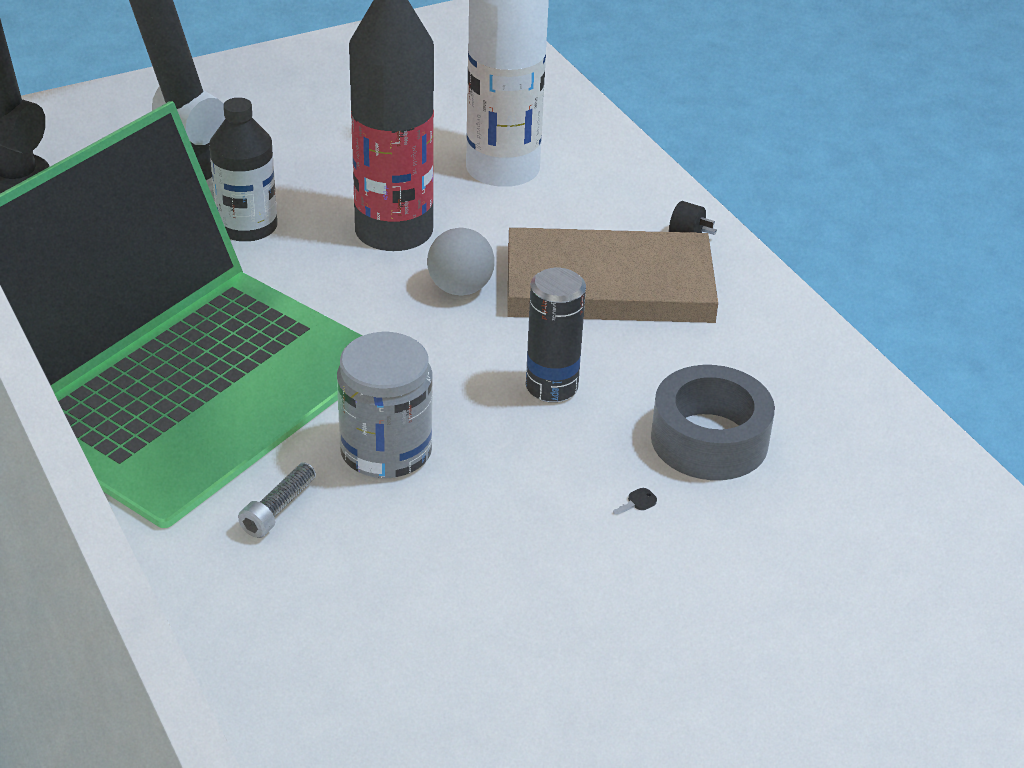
Input: Estimate the camera's range to the bottle @ (243, 174). (in m)
Output: 1.84 metres
Input: I'm trying to tell which is farther from the camera, the point at (735, 677) or the laptop @ (157, 321).
Output: the laptop @ (157, 321)
Input: Checking: how far is the point at (20, 321) from my camera right now? (in m)
Output: 1.64 metres
Input: How far back from the lens is the jar @ (385, 405)? (in m)
Output: 1.55 metres
Input: How far away does the bolt @ (274, 502) sit from the point where this was shot? (in m)
Output: 1.55 metres
Input: Of the point at (983, 194) and the point at (553, 73), which is a longer way from the camera?
Output: the point at (983, 194)
